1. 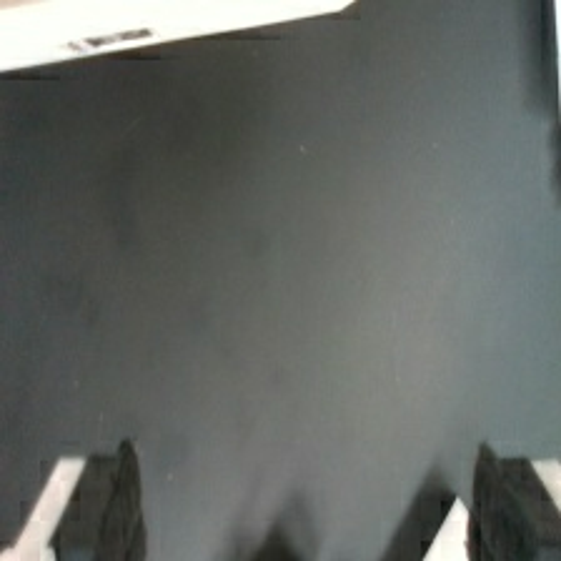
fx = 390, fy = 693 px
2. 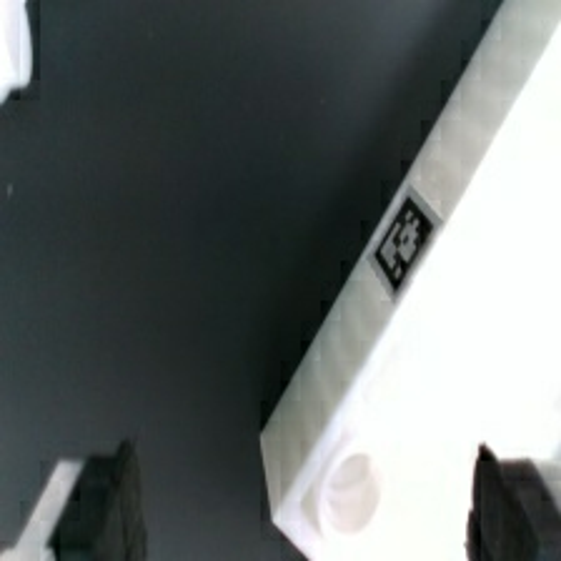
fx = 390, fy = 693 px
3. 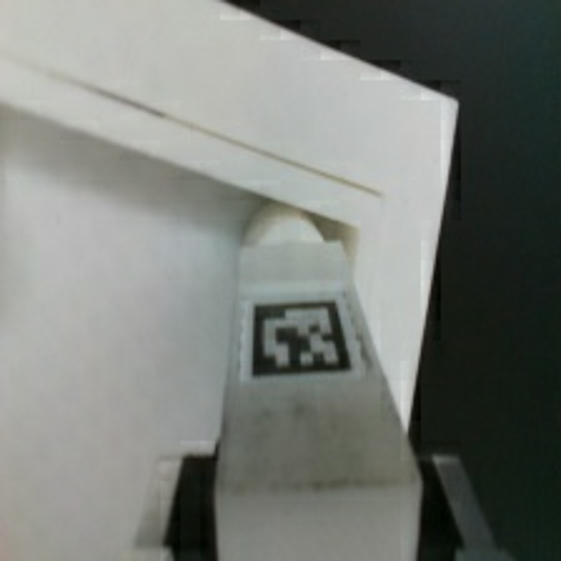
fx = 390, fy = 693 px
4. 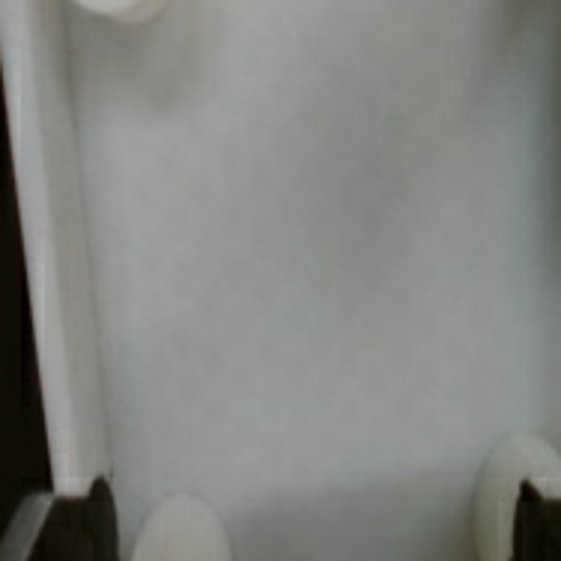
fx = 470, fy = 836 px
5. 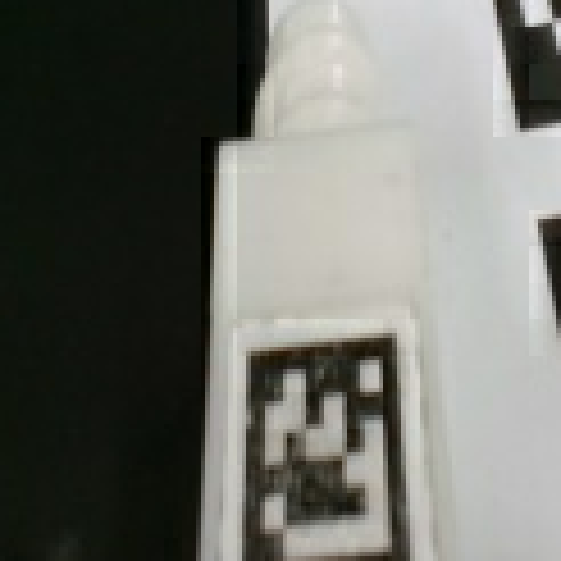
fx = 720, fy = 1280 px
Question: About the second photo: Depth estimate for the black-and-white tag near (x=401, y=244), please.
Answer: 6.2 inches, roughly.

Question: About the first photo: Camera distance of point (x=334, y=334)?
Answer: Somewhere near 6.9 inches.

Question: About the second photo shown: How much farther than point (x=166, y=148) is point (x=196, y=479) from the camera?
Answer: Point (x=196, y=479) is 1.5 inches farther back.

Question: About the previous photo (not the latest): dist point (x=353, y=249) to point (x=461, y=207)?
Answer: Somewhere around 1.4 inches.

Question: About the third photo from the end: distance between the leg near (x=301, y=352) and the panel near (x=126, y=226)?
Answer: roughly 3.6 inches

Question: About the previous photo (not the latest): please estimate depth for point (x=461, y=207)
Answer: Around 5.8 inches.

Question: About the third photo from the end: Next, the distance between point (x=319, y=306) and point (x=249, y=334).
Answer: Around 0.7 inches.

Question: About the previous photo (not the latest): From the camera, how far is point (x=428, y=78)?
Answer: Roughly 5.5 inches.

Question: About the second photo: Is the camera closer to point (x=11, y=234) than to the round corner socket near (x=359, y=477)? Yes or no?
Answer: Yes.

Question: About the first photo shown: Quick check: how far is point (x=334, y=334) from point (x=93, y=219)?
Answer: I get 4.0 inches.

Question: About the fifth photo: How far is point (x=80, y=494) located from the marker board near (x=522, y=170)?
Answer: About 3.5 inches apart.

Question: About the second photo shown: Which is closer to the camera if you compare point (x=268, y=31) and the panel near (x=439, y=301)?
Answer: I'd say point (x=268, y=31).

